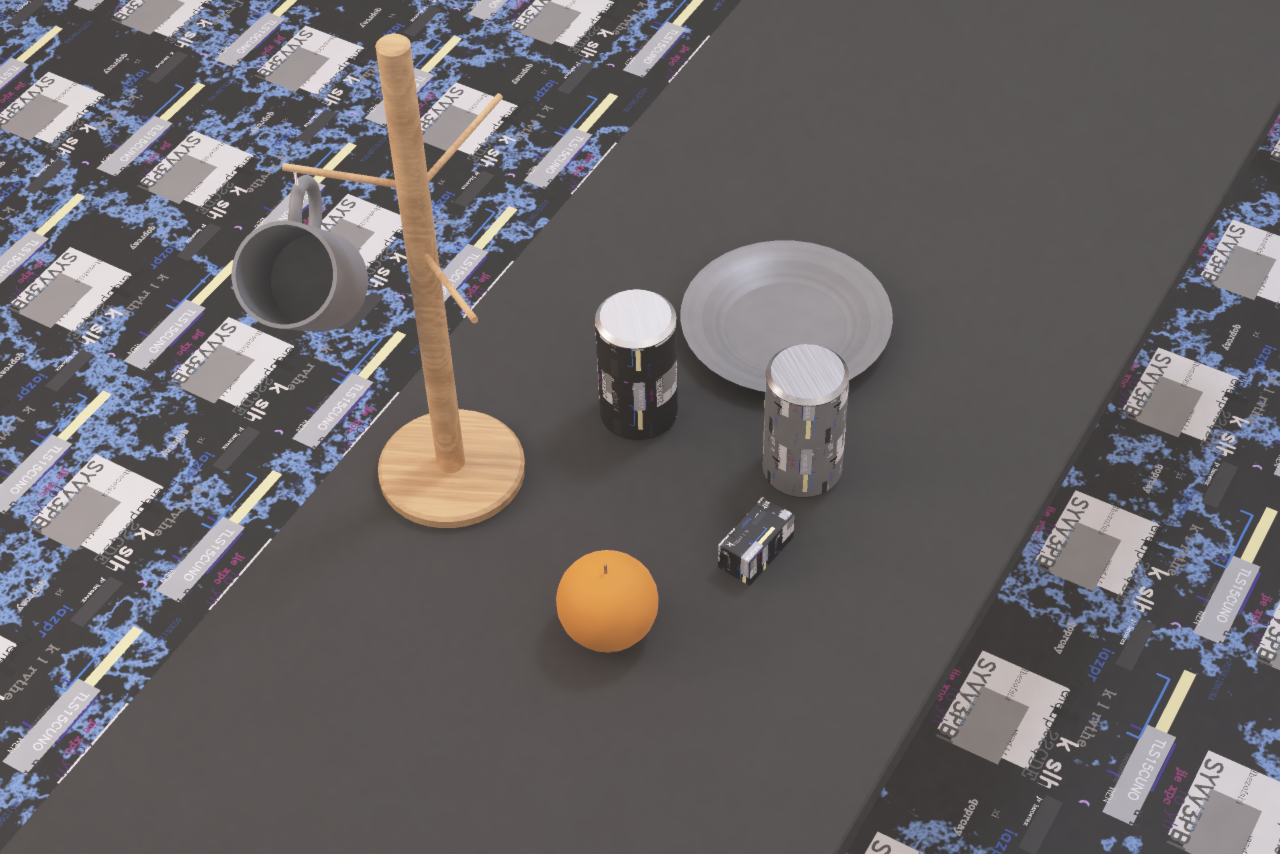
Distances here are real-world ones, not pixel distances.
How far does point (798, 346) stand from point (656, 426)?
0.155 metres

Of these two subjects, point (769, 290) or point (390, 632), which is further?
point (769, 290)

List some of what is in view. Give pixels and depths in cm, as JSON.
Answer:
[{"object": "can", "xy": [637, 364], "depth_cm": 173.4}, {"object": "plate", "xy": [783, 309], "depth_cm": 190.1}]

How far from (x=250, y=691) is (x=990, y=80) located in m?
0.954

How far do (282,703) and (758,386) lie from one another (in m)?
0.482

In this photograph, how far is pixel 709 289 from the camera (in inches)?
75.05

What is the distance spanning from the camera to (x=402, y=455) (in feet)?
5.865

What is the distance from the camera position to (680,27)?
3216 millimetres

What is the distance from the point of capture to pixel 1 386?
9.093 feet

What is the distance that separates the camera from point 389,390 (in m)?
2.752

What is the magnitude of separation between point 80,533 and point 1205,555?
4.437ft

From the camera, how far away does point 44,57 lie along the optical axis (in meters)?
3.204

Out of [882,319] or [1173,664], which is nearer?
[882,319]

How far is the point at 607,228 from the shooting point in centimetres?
198.0

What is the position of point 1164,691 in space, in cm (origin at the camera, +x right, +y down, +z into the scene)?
(59.2, 29.9, 242.6)

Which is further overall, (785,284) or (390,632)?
(785,284)

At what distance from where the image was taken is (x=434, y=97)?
10.251 feet

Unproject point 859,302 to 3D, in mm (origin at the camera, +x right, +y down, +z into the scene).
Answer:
(194, -110, 1895)
